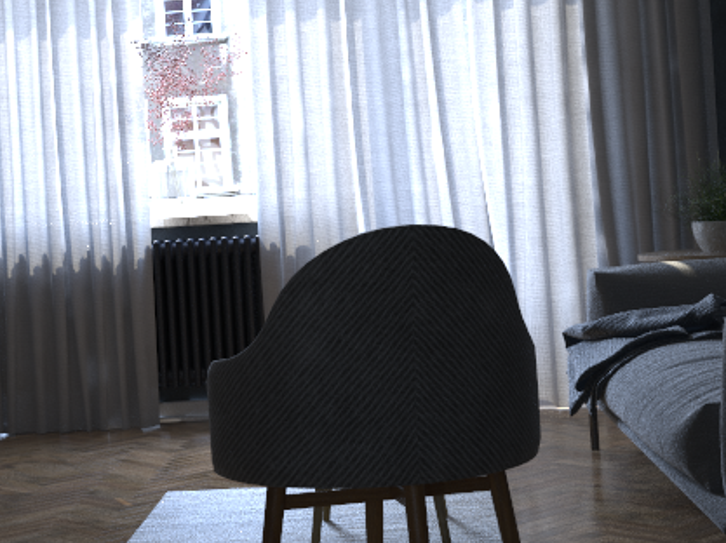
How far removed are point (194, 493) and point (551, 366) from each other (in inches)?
76.2

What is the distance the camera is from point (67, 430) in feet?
20.3

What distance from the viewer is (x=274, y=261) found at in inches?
243

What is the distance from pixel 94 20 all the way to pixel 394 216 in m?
1.44

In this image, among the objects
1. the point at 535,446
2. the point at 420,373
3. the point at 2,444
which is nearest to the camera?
the point at 420,373

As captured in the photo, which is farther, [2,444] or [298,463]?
[2,444]

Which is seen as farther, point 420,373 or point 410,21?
point 410,21

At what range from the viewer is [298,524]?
418cm

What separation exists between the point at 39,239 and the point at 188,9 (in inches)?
46.9

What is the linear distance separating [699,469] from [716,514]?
200 mm

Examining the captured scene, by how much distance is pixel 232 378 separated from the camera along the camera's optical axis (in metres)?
2.84

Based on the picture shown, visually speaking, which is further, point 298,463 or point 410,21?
point 410,21

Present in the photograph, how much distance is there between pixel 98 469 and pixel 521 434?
271 cm

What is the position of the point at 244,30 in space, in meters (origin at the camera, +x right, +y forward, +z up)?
(-0.51, 6.52, 1.03)

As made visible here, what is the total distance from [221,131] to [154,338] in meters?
0.96

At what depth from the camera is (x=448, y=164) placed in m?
6.07

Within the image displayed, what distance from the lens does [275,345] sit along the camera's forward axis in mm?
2759

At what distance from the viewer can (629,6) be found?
19.9 ft

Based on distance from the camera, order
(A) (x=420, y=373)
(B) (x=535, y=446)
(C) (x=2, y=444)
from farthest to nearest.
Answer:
(C) (x=2, y=444) > (B) (x=535, y=446) > (A) (x=420, y=373)

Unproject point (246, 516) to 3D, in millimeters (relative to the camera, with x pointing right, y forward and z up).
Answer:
(-326, 4338, -676)

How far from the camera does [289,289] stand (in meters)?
2.73

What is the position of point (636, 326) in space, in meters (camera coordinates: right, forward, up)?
(0.79, 4.54, -0.16)

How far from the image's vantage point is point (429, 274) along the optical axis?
8.85 ft
